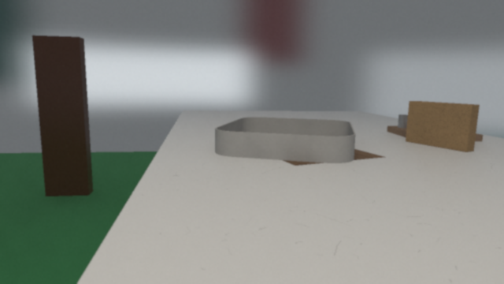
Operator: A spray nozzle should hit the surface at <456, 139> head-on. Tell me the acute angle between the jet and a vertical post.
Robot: 90 degrees
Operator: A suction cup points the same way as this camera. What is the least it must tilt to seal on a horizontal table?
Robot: 80 degrees
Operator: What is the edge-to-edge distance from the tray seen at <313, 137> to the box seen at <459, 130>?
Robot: 5.8 inches
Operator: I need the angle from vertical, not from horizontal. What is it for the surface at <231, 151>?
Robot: 0 degrees
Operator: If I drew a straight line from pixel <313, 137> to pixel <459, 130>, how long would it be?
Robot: 14.4 inches
